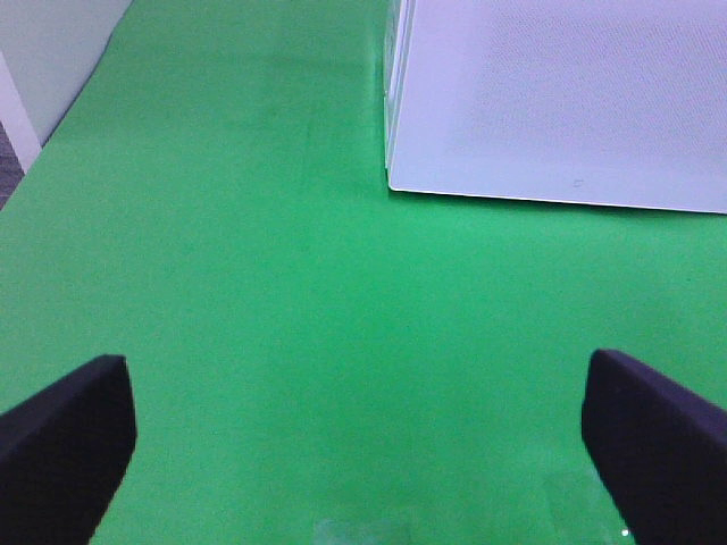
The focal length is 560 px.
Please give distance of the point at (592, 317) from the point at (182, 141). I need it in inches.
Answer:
17.0
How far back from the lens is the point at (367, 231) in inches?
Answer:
20.3
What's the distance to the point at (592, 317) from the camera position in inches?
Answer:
18.2
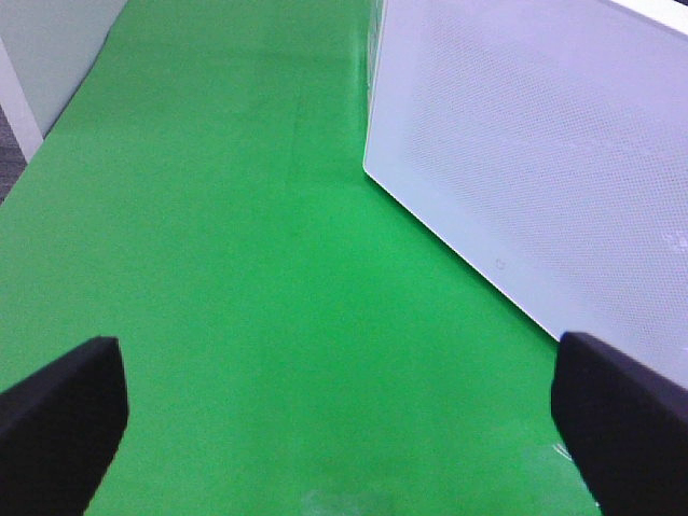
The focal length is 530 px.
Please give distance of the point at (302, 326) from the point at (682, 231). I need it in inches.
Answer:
10.5
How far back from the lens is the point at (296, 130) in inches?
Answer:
23.5
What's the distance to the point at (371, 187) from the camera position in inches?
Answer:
21.4
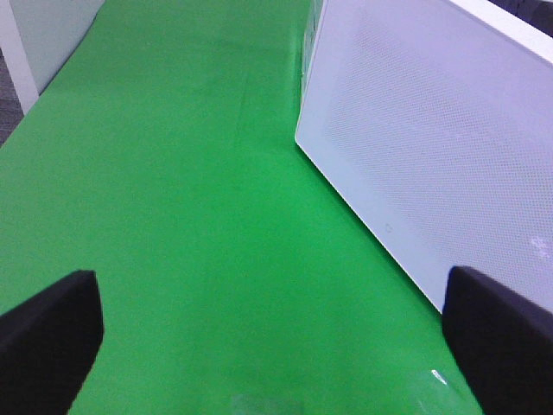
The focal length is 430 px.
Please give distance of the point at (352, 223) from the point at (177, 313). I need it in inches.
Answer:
8.2
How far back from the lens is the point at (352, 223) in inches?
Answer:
18.6
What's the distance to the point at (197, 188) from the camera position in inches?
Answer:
18.9
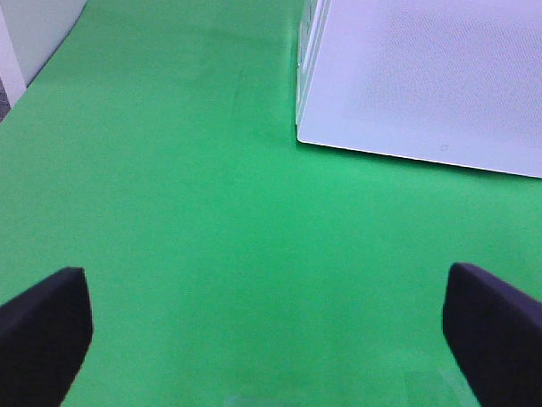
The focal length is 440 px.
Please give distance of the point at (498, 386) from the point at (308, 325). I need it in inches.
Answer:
11.8
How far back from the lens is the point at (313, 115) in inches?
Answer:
19.2
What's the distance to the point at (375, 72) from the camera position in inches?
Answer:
17.5
